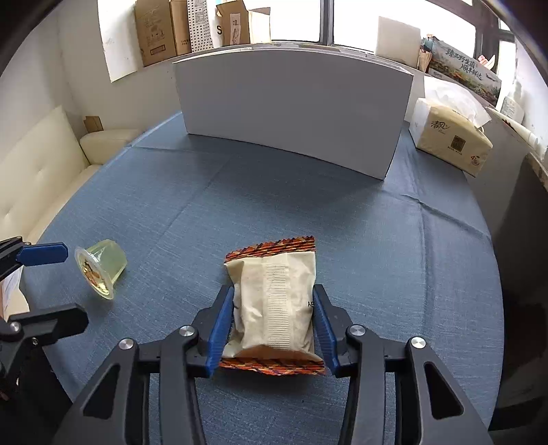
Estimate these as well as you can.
How much further from the lens than point x=307, y=309 is point x=407, y=216?
=> Close to 60 millimeters.
Looking at this photo, what's the depth of point x=378, y=150?
=> Close to 177 millimeters.
Depth to point x=175, y=244, please.
=> The depth is 157 millimeters.
Would you say point x=195, y=133 sits under 200 millimeters away from the camera? Answer yes or no.
=> No.
what depth is point x=148, y=258 at
=> Maybe 149 millimeters.
